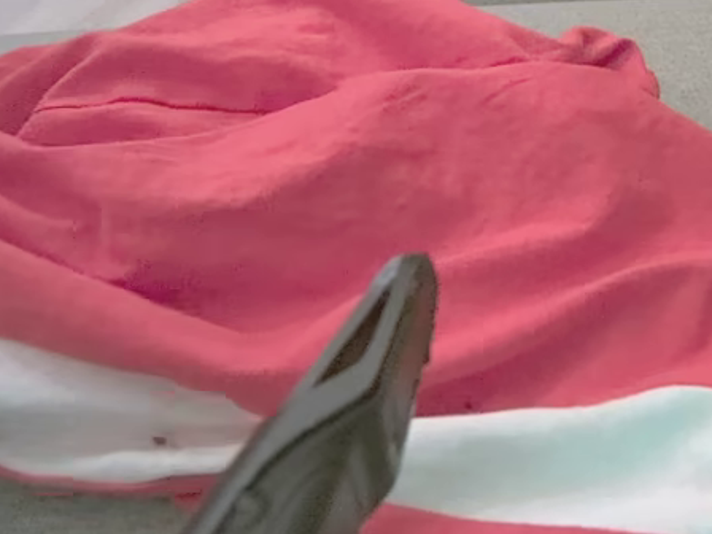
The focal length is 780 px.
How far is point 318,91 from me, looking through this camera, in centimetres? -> 26.3 centimetres
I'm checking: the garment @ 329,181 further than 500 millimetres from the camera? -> no
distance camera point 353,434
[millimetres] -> 87 millimetres
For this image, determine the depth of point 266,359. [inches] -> 7.3 inches
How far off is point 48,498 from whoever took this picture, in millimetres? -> 212 millimetres
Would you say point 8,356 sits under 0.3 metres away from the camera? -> yes
